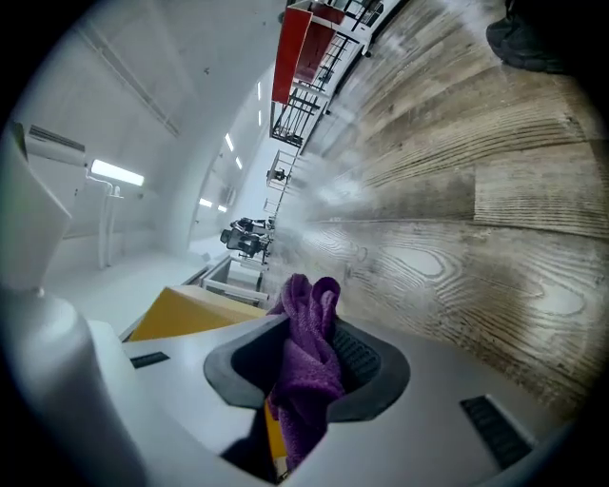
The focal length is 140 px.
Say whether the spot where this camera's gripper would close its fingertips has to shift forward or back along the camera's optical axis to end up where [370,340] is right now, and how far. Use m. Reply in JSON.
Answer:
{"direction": "back", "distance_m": 0.043}

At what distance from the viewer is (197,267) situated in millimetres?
2687

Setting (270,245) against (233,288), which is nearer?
(233,288)

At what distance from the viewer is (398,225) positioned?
0.237 metres

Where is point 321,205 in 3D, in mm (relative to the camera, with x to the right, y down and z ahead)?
(62, -187, 700)

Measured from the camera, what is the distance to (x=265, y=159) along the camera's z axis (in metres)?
4.389

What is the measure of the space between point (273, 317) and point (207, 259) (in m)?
3.976

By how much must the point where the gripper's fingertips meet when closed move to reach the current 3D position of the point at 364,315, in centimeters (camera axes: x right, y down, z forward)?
(11.4, 8.5, 14.0)

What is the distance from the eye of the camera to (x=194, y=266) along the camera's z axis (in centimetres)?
266.0

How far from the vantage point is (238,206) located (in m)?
4.498

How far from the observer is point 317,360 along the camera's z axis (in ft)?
0.246

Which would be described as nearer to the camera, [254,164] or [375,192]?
[375,192]

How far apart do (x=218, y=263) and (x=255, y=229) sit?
2064mm

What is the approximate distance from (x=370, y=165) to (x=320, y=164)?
74.8cm

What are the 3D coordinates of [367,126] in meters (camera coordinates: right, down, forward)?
(0.226, -0.446, 0.436)

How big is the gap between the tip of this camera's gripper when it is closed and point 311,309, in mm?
14

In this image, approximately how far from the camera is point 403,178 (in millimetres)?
243

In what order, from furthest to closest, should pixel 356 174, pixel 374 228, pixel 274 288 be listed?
pixel 274 288, pixel 356 174, pixel 374 228

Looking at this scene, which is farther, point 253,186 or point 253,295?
point 253,186

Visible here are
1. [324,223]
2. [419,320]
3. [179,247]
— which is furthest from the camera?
[179,247]

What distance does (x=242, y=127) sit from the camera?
3618 mm

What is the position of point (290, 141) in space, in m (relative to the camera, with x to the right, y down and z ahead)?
(-0.471, -2.669, 3.264)

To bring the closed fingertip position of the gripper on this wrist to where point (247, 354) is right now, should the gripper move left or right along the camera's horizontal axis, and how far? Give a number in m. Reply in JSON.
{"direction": "left", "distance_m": 0.024}

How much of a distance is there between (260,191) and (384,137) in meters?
4.911

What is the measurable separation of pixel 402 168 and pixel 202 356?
37.9 cm

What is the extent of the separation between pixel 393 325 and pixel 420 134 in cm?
37.0

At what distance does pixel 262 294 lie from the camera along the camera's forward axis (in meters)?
1.485
